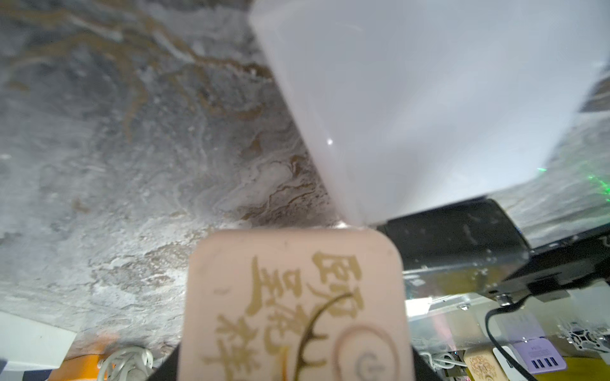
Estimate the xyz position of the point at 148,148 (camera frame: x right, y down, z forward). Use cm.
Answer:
(-4.8, -1.2, 6.9)

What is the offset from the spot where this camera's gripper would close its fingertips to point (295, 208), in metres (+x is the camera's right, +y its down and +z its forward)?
(-0.001, -0.042, 0.002)

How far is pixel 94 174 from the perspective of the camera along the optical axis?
0.249ft

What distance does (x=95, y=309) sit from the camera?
0.608 feet

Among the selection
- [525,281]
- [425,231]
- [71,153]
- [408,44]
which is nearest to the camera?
[408,44]

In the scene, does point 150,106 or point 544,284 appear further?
point 544,284

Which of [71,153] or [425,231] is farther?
[425,231]

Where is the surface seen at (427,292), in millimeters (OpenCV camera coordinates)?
(61, 46, 99)

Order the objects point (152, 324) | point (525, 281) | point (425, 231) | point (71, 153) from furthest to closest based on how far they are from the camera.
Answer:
point (152, 324), point (525, 281), point (425, 231), point (71, 153)

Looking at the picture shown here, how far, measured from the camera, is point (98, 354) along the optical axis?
330 mm

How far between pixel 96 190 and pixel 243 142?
0.207 feet

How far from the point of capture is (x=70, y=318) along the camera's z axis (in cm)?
19.9

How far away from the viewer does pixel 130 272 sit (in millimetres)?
136

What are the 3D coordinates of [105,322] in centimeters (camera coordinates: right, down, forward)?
(-19.0, 12.5, 21.2)

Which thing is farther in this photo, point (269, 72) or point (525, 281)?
point (525, 281)

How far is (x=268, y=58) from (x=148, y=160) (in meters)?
0.052

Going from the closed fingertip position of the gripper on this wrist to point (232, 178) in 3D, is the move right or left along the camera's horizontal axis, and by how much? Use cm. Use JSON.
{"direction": "left", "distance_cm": 2.5}

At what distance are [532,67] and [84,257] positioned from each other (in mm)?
198

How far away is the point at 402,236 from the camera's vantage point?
0.091 m

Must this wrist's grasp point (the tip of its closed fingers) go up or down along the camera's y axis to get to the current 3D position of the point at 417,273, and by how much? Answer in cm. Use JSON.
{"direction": "up", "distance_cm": 1.8}

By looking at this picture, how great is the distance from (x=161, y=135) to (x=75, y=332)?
0.312 metres

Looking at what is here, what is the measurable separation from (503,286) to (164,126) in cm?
25.3

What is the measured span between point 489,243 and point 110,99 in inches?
5.36

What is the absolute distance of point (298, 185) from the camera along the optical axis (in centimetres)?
8.6

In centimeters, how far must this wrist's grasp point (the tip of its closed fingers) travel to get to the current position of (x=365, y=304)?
5.1

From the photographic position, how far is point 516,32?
46 millimetres

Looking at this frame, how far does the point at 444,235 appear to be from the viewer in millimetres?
89
